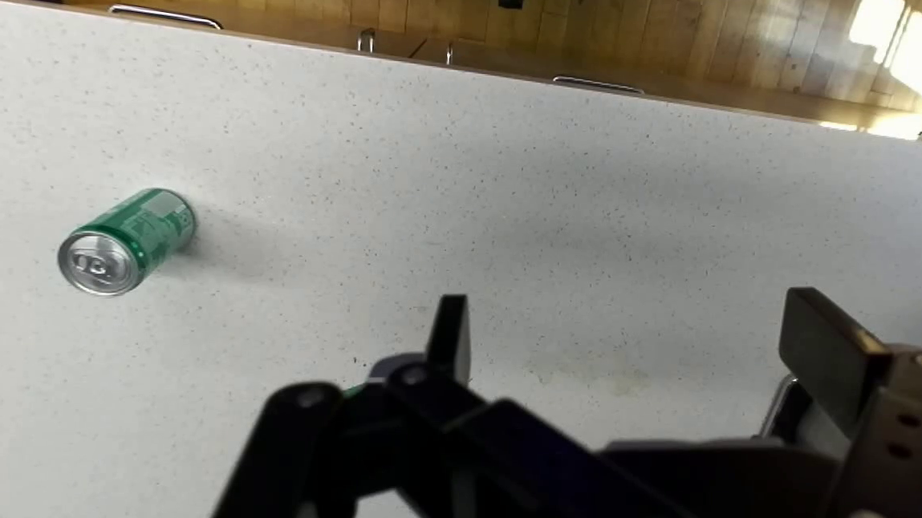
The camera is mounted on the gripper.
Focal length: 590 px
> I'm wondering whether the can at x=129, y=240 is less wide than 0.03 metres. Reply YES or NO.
NO.
